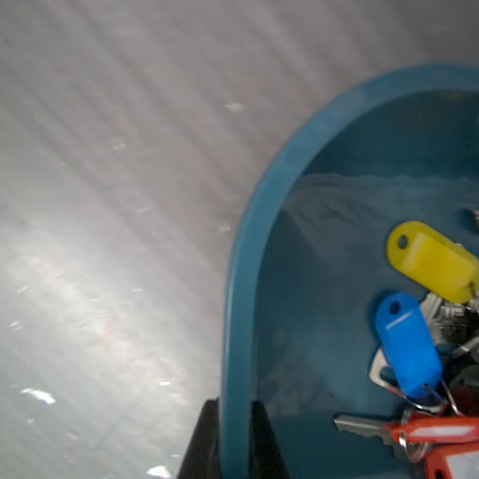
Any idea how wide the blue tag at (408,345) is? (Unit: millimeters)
approximately 23 millimeters
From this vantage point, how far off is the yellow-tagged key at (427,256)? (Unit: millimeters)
approximately 149 millimeters
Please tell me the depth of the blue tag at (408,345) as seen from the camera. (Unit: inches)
approximately 5.9 inches
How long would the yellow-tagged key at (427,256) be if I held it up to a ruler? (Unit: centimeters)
approximately 4.9 centimeters
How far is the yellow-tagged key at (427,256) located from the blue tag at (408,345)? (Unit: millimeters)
approximately 41 millimeters
